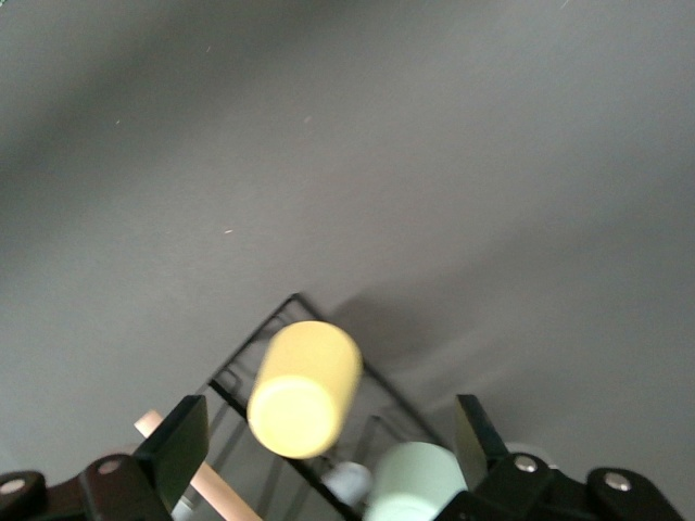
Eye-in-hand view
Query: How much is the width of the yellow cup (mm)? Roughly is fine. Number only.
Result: 64
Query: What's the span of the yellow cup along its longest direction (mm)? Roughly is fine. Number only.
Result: 96
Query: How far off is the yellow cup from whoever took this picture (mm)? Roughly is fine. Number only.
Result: 256
